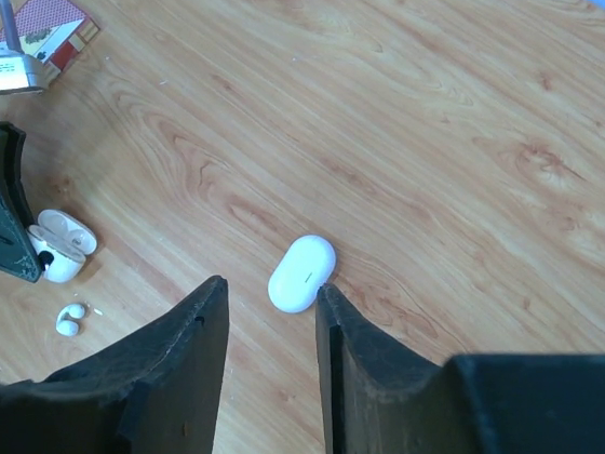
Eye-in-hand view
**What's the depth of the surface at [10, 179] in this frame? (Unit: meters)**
0.368 meters.

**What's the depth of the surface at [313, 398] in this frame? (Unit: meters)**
0.376 meters.

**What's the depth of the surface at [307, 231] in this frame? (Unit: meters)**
0.402 meters.

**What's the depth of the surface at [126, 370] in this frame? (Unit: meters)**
0.077 meters.

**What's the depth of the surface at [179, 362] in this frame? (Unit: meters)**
0.085 meters.

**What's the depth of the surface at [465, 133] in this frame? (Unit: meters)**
0.409 meters.

